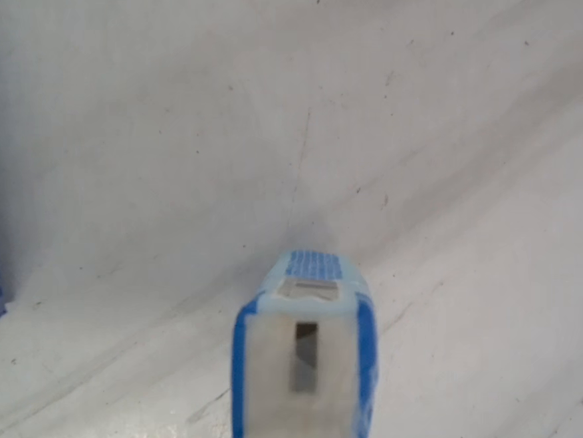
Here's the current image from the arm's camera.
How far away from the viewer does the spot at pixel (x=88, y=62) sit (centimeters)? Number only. 12.4
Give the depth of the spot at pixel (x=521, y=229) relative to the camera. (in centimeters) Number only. 17.6
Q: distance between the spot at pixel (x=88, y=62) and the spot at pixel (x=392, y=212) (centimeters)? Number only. 10.4
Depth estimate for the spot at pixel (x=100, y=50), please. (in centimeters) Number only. 12.5
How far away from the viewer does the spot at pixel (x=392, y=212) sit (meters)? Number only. 0.158
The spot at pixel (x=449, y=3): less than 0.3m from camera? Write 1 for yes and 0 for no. 1
